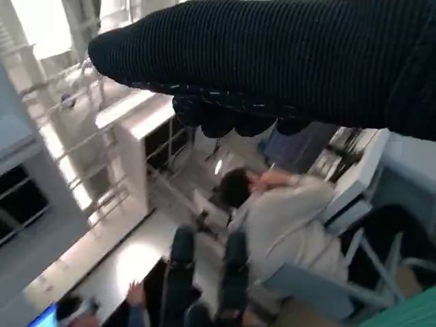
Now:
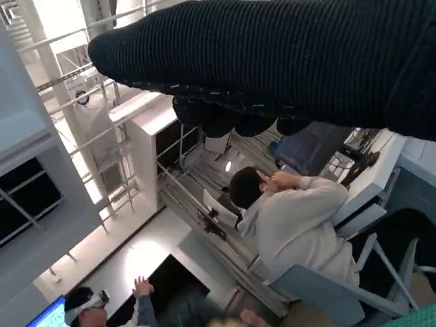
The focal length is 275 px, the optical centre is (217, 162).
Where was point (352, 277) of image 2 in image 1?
[340, 273]
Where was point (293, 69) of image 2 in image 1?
on the gripper
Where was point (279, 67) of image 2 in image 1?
on the gripper
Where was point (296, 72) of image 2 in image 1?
on the gripper
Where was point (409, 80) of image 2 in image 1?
on the gripper
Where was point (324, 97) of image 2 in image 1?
on the gripper
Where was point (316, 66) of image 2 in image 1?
on the gripper
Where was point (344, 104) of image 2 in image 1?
on the gripper
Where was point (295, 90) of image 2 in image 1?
on the gripper
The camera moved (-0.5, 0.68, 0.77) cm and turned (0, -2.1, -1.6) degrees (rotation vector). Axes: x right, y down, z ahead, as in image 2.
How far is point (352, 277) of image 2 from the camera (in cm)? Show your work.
Same point in image 1: (340, 273)
Lens distortion: small
Without the rotation = (340, 273) rotated by (0, 2.1, 1.6) degrees = (349, 278)
Parallax in x = 349 − 352 = -3 px, too small to triangulate
Depth ≈ 102.7 cm
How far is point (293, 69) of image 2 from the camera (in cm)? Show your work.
Same point in image 1: it moves with the camera, so can't triangulate
Depth ≈ 6.2 cm
